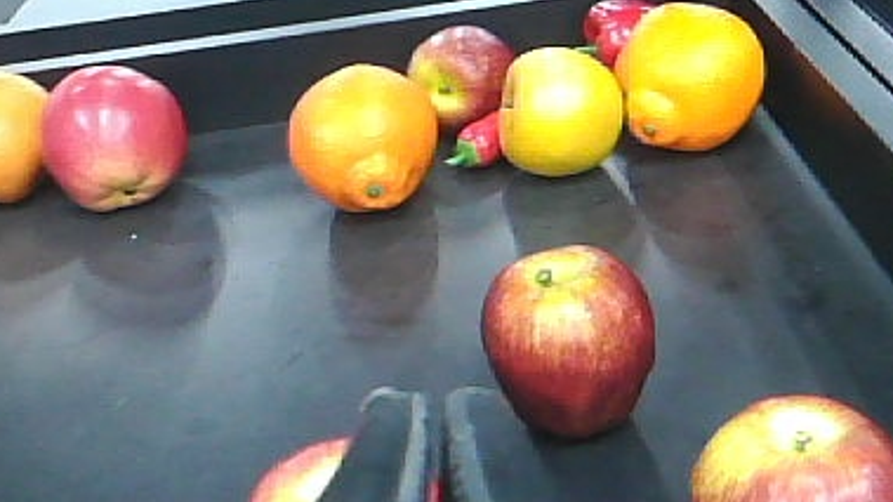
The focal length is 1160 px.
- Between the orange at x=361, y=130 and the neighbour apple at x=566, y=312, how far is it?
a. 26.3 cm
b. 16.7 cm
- a. 26.3 cm
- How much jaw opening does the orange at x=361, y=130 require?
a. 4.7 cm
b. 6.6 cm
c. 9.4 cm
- c. 9.4 cm
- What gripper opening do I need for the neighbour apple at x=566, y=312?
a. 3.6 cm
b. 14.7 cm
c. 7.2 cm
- c. 7.2 cm
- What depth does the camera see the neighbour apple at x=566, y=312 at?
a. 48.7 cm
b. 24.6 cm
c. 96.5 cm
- a. 48.7 cm
